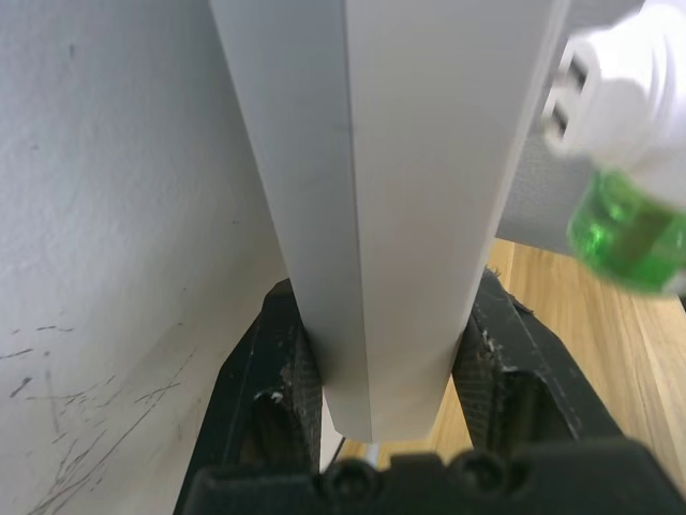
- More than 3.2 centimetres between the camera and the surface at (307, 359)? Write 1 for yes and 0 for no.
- 1
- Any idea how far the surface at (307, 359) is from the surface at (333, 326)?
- About 1.0 centimetres.
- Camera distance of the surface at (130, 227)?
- About 8.4 centimetres.
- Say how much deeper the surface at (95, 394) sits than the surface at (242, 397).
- About 2.7 centimetres.
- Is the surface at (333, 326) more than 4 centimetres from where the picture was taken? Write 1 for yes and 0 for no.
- 1
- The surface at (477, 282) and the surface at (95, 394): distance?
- About 8.2 centimetres.
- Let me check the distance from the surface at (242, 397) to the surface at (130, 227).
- About 4.4 centimetres.
